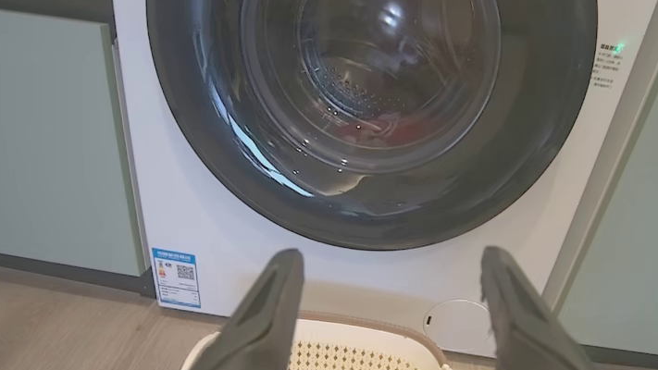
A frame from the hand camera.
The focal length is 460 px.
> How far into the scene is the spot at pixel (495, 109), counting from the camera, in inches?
That's 19.6 in.
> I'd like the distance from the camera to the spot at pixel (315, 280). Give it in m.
The depth is 0.695 m.
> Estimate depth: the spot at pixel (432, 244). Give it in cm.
Close to 57.5 cm.
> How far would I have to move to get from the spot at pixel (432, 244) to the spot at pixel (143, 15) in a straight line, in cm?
Around 43.4 cm, point to point.
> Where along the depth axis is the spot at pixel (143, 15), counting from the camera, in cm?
Looks like 56.1 cm.
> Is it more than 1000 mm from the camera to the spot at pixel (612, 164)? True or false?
false
